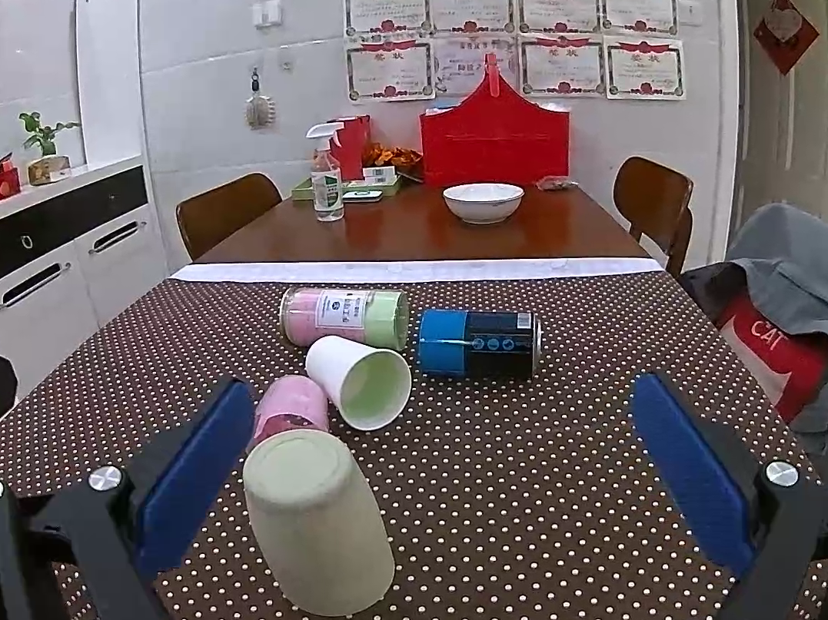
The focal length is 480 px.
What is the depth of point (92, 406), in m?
0.390
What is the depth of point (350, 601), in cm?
21.3
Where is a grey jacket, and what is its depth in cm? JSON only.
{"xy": [809, 277], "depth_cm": 59.5}
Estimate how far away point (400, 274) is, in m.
0.726
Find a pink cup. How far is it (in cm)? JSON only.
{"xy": [293, 402], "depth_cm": 34.1}
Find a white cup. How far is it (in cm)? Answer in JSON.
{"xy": [318, 527], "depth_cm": 19.6}
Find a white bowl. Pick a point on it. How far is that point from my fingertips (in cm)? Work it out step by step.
Where the fingertips would meet: pixel (447, 374), depth ~ 12.9 cm
White bowl: pixel (498, 208), depth ~ 94.0 cm
Forward = object depth - fingertip depth = 94.0 - 12.9 = 81.1 cm
Right of the fingertips ~ 10.8 cm
Down from the fingertips ~ -10.7 cm
Total distance = sqrt(forward**2 + right**2 + down**2) = sqrt(81.1**2 + 10.8**2 + (-10.7)**2) = 82.5 cm
